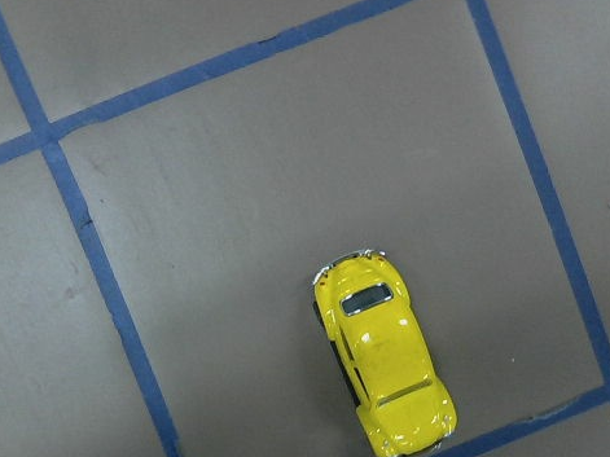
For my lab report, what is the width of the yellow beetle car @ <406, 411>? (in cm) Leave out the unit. 4
